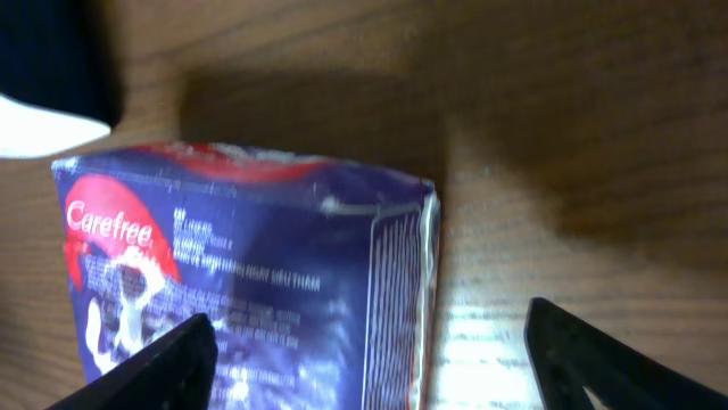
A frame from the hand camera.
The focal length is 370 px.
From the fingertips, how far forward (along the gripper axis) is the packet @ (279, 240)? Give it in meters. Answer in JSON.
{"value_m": 0.008}

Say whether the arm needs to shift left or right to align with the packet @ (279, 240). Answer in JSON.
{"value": "left"}

